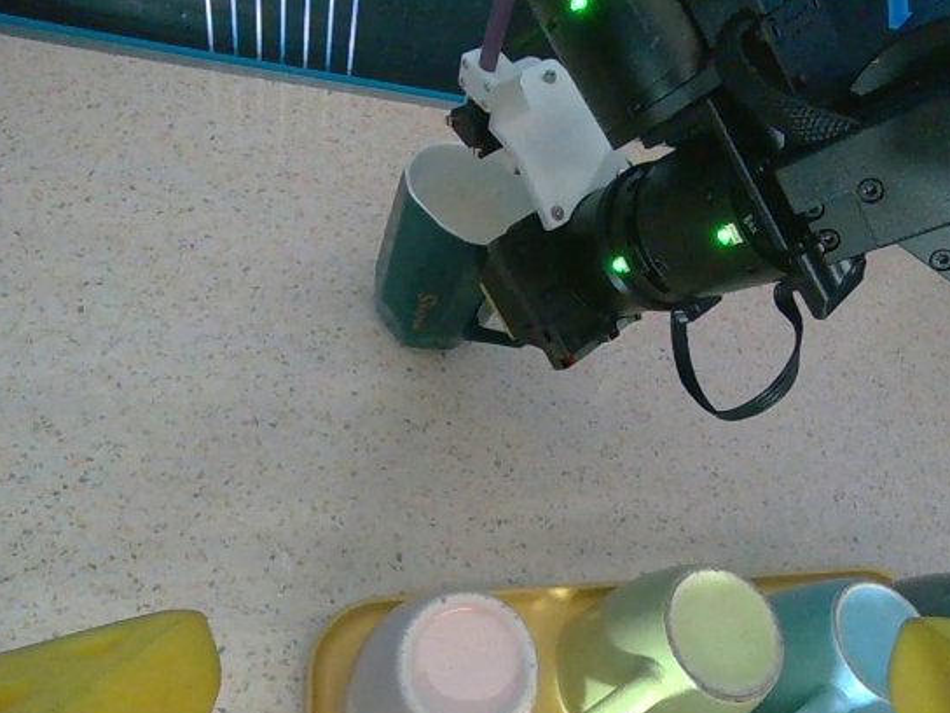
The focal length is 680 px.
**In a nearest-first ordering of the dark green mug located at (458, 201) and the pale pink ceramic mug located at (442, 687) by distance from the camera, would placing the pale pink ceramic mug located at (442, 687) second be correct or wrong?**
wrong

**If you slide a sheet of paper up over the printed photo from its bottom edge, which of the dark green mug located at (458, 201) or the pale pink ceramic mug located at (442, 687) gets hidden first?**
the pale pink ceramic mug

